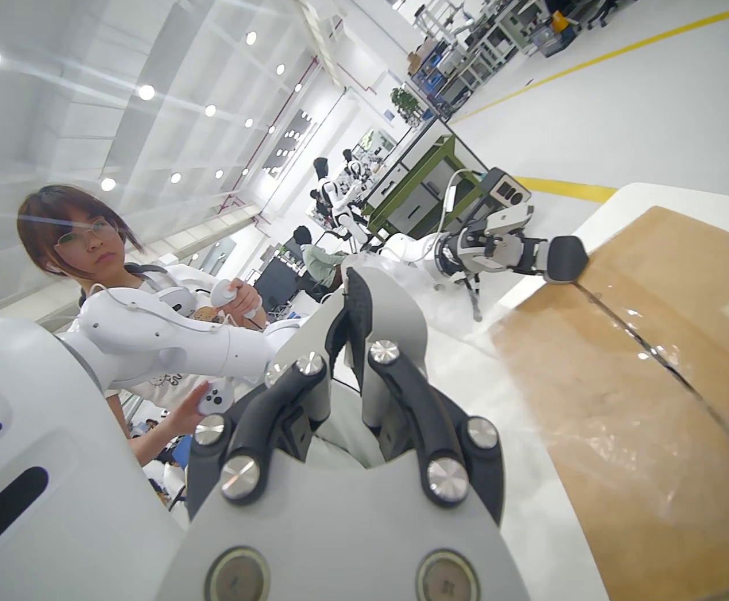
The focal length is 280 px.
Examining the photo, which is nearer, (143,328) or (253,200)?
(143,328)

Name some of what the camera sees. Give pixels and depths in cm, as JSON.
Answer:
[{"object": "box", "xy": [628, 341], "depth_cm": 24.4}]

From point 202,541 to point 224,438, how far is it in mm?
21

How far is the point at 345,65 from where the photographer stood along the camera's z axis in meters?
5.603

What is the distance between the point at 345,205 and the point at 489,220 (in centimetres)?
286.5

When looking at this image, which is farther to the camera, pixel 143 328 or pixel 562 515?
pixel 143 328

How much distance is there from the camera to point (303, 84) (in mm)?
5889

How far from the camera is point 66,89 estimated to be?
10.219 ft

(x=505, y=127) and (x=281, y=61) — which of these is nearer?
(x=505, y=127)

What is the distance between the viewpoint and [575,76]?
221.6cm

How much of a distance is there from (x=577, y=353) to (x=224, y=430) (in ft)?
1.086

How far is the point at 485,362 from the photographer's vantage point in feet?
1.223

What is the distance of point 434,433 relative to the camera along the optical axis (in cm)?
6.5

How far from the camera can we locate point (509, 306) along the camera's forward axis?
39.4 cm

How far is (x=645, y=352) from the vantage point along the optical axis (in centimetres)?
22.6

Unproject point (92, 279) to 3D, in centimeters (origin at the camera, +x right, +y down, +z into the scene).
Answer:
(-57.4, -4.2, 52.8)

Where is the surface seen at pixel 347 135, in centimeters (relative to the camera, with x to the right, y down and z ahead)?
(-41.0, -373.8, 597.9)

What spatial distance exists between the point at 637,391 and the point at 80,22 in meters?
5.769
